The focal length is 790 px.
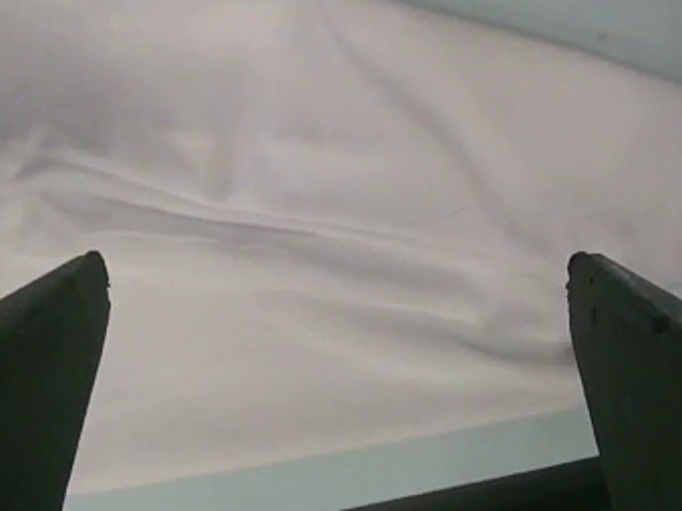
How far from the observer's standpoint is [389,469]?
39.8 centimetres

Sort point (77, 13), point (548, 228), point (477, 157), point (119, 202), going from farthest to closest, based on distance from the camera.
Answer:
point (548, 228) > point (477, 157) > point (119, 202) > point (77, 13)

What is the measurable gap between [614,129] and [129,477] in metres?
0.293

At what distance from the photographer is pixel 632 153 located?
0.428 m

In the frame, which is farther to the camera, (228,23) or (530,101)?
(530,101)

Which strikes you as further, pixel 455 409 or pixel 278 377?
pixel 455 409

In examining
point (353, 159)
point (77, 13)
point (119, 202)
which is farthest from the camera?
point (353, 159)

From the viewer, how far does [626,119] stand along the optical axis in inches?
16.48

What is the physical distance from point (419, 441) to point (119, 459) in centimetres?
15.7

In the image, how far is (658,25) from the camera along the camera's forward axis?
1.365 feet

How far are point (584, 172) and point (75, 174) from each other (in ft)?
0.861

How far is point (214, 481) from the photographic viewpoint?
0.339 m

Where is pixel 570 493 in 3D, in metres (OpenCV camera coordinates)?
(0.143, 0.147, 0.502)

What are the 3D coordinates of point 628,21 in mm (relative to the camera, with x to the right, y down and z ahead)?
(151, -123, 402)

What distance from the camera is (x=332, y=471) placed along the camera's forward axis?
376mm

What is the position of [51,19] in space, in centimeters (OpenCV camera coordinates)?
(-9.3, -7.6, 24.7)

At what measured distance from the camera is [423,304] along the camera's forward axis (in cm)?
37.5

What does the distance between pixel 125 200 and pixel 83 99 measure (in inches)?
1.52

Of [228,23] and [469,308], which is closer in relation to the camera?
[228,23]

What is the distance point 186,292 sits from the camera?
303 millimetres

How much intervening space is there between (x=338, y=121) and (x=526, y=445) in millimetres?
237

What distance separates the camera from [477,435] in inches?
16.86

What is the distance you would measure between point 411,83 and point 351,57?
0.034 metres
